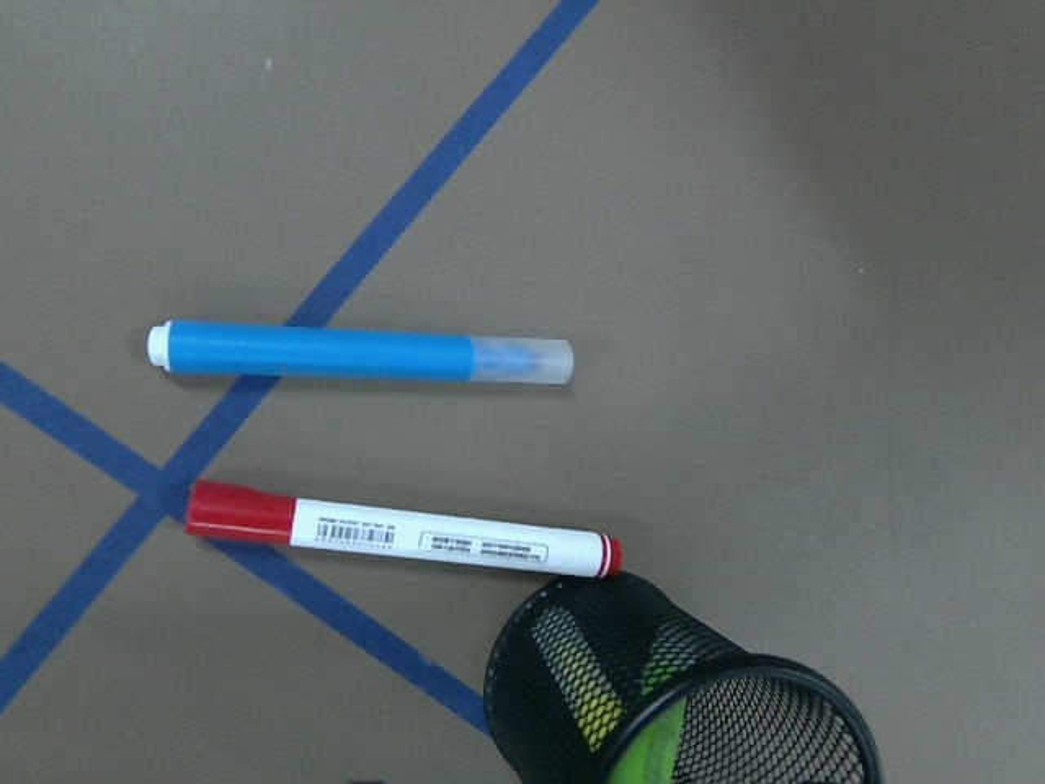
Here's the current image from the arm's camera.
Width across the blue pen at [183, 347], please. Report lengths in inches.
0.6 in.
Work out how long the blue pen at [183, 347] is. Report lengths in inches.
5.2 in.
